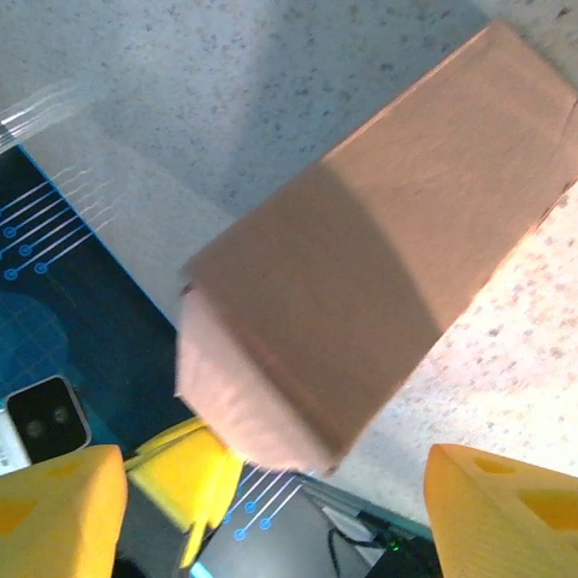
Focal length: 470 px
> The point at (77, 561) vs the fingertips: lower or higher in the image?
lower
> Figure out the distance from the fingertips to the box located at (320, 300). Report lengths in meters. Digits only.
0.035
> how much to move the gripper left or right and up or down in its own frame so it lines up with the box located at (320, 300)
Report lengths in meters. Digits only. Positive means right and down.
[0.008, -0.033]
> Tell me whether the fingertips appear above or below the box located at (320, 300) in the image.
below
